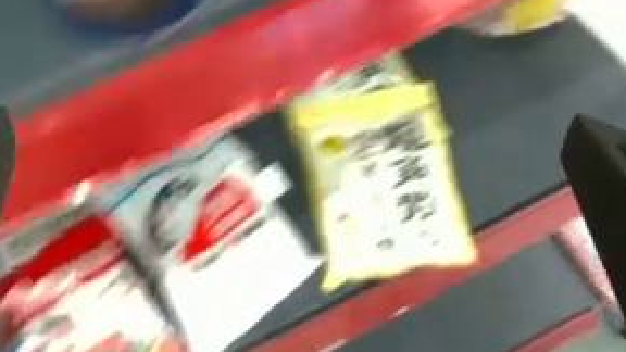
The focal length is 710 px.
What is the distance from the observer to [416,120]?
695 millimetres

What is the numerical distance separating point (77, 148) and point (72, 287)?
0.373 meters

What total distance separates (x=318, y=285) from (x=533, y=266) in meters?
0.507

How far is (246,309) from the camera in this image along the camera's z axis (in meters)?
0.623

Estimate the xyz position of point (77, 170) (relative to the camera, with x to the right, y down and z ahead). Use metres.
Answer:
(-0.094, -0.002, 0.274)

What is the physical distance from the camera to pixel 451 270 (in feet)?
2.139

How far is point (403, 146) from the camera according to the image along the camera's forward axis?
0.680 m

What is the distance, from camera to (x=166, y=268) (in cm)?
61.9

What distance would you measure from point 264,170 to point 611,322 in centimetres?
71.9

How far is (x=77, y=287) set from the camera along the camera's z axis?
60.6 cm

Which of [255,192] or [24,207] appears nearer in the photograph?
[24,207]

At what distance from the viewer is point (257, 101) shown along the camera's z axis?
29.0 cm

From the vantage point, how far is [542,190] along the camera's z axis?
68.1cm

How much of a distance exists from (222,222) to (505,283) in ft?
1.775

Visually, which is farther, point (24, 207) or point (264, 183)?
point (264, 183)

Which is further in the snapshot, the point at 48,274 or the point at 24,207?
the point at 48,274

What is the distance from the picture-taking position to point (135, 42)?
10.50 inches

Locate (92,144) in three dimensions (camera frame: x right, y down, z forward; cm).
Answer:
(-8.7, -1.2, 27.1)

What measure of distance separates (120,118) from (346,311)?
0.411m

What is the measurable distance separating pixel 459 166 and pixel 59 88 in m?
0.493

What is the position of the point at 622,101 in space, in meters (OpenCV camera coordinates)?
(0.298, -0.073, 0.724)
